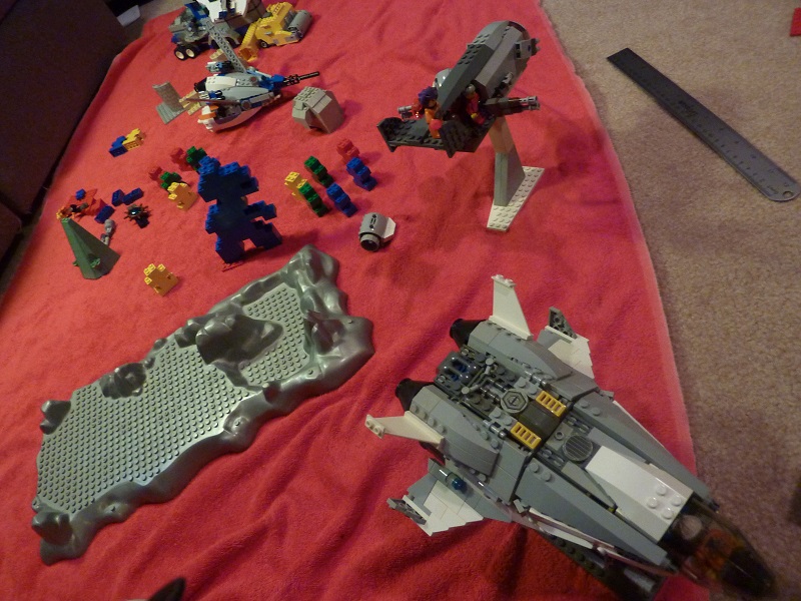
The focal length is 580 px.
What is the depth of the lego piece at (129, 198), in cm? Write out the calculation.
Edge pixels: (111, 198), (143, 195)
True size ≈ 5.5 cm
Apparent size = sqrt((143 - 111)^2 + (198 - 195)^2) = 32 px
Depth = focal length * true size / apparent size = 580 * 5.5 / 32 = 99.7 cm
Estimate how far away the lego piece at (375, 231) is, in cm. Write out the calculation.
Edge pixels: (376, 212), (376, 251)
True size ≈ 4.7 cm
Apparent size = 251 - 212 = 39 px
Depth = focal length * true size / apparent size = 580 * 4.7 / 39 = 69.9 cm
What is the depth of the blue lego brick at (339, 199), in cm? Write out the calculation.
Edge pixels: (329, 186), (353, 214)
True size ≈ 4.9 cm
Apparent size = sqrt((353 - 329)^2 + (214 - 186)^2) = 37 px
Depth = focal length * true size / apparent size = 580 * 4.9 / 37 = 76.8 cm
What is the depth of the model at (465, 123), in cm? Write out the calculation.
Edge pixels: (496, 21), (392, 152)
True size ≈ 17.6 cm
Apparent size = sqrt((496 - 392)^2 + (152 - 21)^2) = 167 px
Depth = focal length * true size / apparent size = 580 * 17.6 / 167 = 61.1 cm
